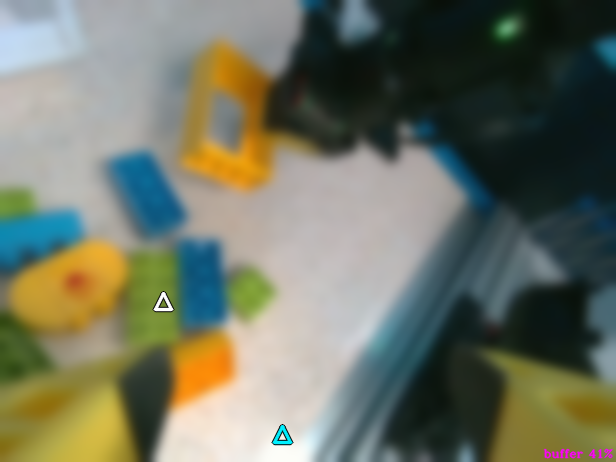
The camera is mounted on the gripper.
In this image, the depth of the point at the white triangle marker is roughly 25.1 cm.
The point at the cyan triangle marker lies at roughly 27.1 cm from the camera.
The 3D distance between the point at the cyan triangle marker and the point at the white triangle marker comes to 12.9 cm.
